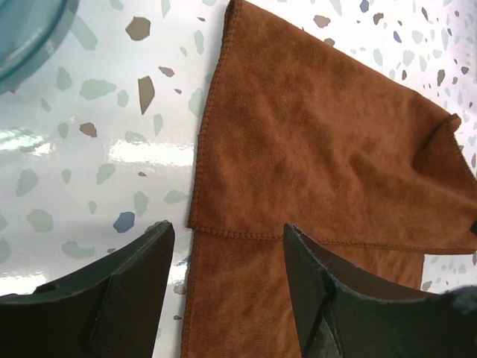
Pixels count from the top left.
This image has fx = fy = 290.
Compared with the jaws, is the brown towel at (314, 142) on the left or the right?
My answer: right.
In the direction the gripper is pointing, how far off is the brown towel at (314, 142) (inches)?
Something like 4.8 inches.
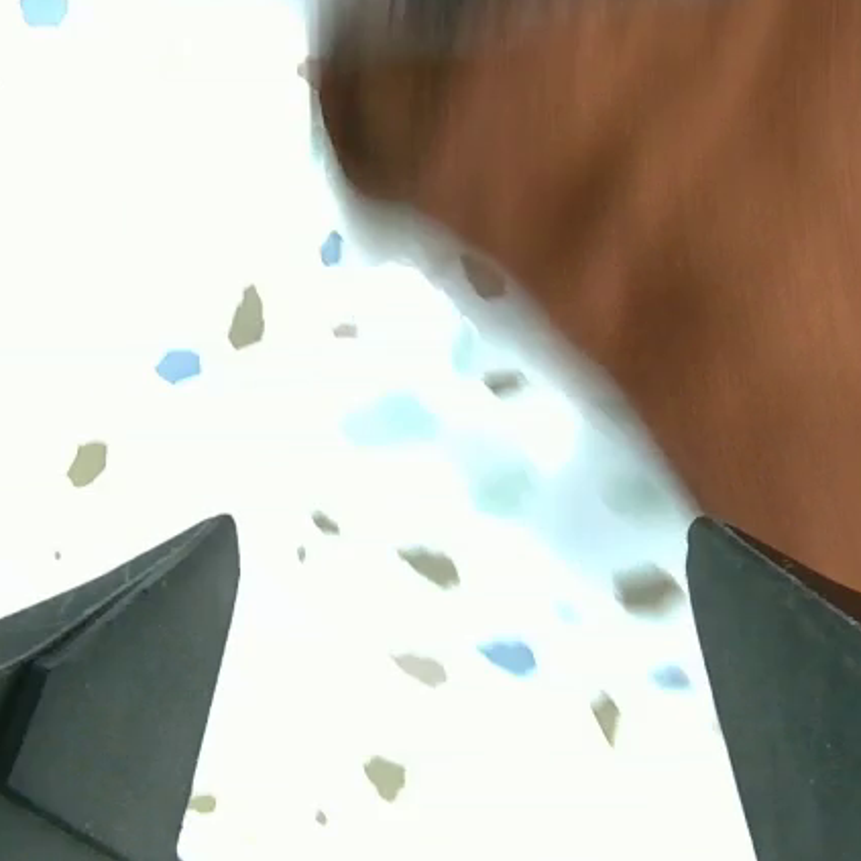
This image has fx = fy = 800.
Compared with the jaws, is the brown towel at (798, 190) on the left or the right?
My answer: right.
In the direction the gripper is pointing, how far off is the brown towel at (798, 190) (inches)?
Something like 2.5 inches.
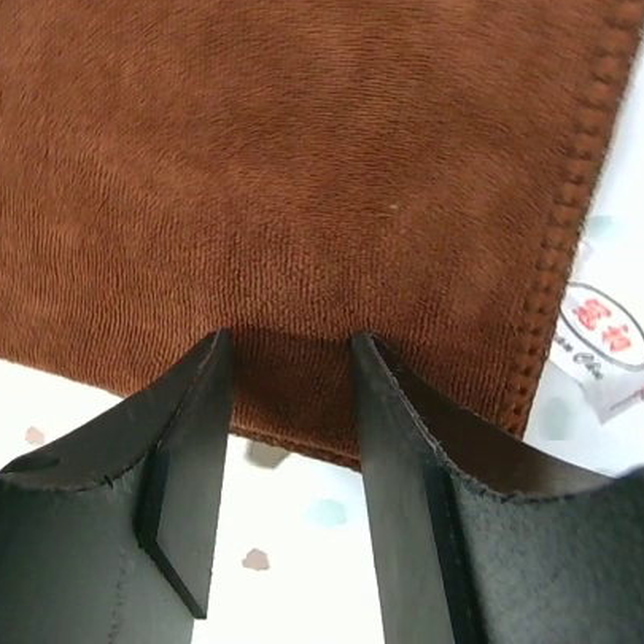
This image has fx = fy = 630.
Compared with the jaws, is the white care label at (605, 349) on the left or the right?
My answer: right.
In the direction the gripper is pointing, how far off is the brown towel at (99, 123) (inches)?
Something like 1.3 inches.
